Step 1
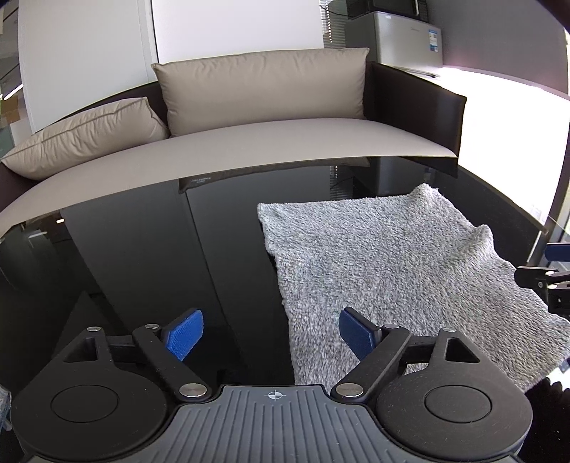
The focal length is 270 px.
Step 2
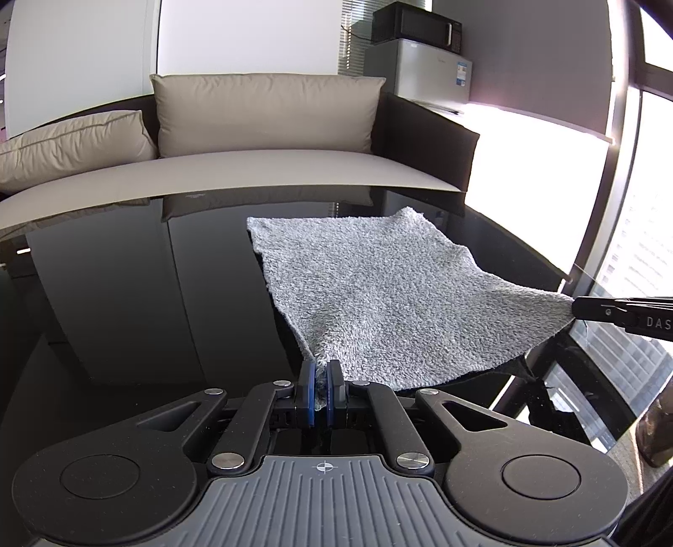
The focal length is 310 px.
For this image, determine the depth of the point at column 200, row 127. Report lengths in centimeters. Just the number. 112.9
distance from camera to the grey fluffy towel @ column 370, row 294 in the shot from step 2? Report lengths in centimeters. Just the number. 27.3
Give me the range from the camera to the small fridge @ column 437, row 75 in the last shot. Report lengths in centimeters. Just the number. 126.2
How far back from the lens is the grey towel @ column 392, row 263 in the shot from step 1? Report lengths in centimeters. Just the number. 21.3
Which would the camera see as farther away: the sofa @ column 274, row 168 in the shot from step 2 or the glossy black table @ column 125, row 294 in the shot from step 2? sofa
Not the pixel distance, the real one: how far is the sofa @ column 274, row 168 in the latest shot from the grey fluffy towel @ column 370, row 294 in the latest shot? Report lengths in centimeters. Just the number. 79.4
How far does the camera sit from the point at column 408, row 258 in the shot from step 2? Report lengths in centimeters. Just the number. 33.1
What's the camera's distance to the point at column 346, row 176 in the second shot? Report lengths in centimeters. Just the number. 90.1
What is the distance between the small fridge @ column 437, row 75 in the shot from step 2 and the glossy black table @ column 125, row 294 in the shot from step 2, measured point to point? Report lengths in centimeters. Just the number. 170.2
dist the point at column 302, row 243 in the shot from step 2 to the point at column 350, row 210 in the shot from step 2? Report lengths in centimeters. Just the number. 13.9
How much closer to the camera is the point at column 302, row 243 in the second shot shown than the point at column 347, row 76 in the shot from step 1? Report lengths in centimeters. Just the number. 69.0
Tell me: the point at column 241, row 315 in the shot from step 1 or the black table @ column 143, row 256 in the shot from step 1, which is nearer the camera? point at column 241, row 315 in the shot from step 1
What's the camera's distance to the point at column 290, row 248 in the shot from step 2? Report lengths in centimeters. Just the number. 33.2
